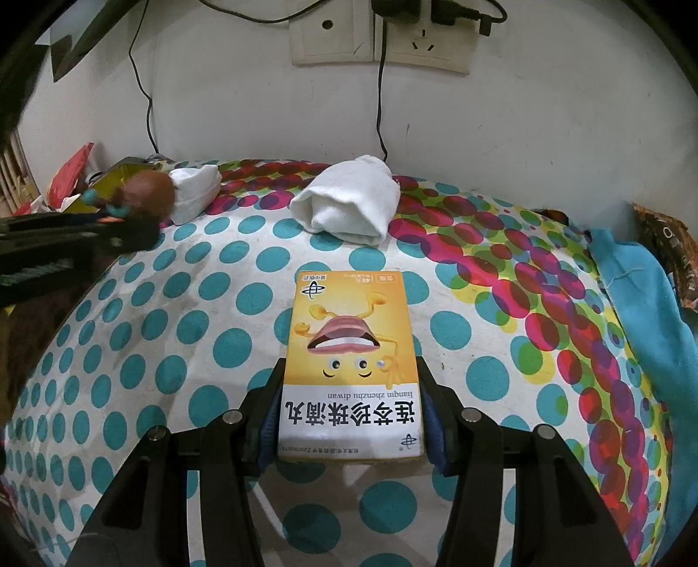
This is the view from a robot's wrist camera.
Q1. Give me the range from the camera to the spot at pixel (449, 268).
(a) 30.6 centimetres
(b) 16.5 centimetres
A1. (b) 16.5 centimetres

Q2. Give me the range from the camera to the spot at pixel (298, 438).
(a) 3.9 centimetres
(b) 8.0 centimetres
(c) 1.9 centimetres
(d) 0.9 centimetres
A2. (b) 8.0 centimetres

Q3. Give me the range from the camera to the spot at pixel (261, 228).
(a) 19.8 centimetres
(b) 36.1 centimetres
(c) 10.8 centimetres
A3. (a) 19.8 centimetres

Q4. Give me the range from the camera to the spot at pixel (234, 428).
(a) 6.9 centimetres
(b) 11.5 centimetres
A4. (a) 6.9 centimetres

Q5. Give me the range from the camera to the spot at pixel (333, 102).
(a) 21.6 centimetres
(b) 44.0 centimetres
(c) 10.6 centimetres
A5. (a) 21.6 centimetres

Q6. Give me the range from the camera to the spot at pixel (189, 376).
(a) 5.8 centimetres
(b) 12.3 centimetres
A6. (b) 12.3 centimetres

